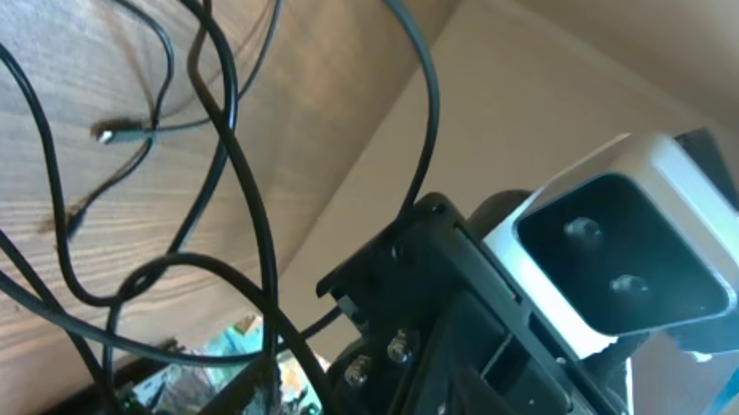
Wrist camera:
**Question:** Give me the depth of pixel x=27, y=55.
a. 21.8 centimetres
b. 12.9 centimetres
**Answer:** a

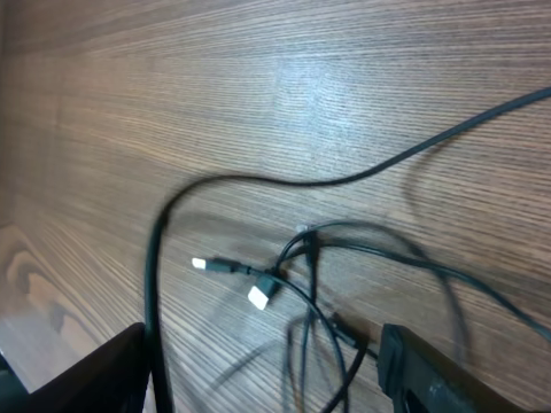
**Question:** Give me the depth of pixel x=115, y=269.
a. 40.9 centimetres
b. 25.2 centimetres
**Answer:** a

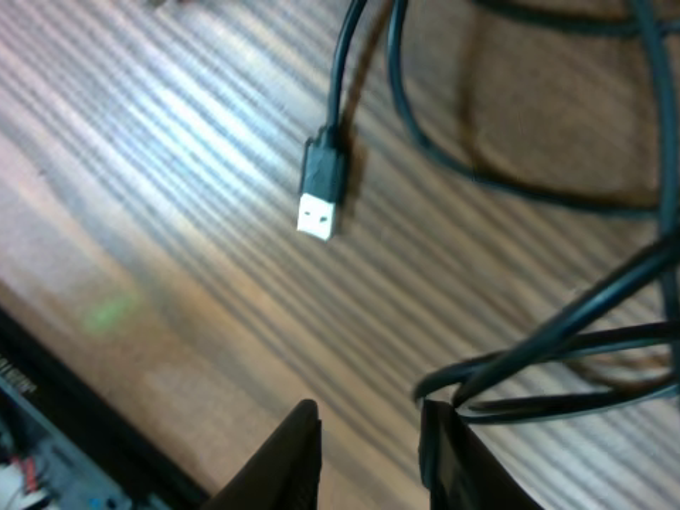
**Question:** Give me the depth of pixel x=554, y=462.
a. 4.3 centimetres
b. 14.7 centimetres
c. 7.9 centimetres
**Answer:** b

